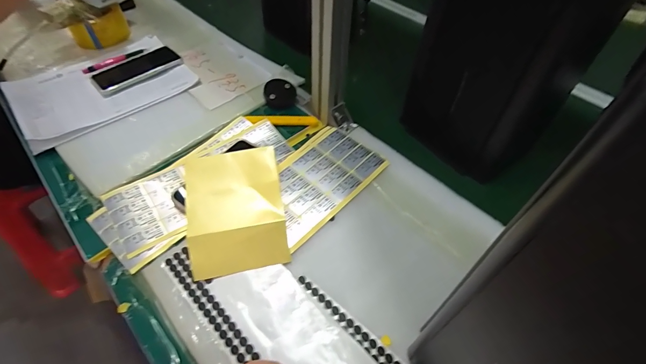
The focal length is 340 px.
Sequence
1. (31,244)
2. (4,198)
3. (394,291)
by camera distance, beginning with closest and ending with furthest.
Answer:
(394,291)
(4,198)
(31,244)

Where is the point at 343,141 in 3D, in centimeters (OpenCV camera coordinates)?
(3.4, -6.7, 55.8)

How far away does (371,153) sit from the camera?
0.543 meters

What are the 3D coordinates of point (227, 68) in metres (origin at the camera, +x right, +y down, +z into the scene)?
(-0.191, -0.227, 0.683)

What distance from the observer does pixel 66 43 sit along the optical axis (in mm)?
735

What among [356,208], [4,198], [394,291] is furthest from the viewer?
[4,198]

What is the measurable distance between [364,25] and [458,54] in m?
0.279

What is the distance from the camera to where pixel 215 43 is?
0.727 metres

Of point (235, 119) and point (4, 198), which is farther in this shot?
point (4, 198)

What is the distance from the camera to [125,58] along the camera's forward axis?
69.8 centimetres

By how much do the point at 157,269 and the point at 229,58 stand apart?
1.482ft

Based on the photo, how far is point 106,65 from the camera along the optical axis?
0.684 meters

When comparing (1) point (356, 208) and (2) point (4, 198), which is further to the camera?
(2) point (4, 198)

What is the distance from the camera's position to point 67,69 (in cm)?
67.5

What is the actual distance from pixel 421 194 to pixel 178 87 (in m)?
0.481

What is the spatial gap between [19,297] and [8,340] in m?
0.131

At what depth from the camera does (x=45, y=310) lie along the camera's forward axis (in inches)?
44.89

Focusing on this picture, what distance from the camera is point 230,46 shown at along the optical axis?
714mm

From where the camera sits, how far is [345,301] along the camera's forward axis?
1.355 feet

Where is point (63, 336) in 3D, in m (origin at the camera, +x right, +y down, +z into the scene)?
(-0.864, 0.513, 1.134)

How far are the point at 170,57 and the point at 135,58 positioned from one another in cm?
7.3

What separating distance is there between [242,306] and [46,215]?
148.1 cm

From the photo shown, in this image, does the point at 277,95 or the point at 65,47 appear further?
the point at 65,47
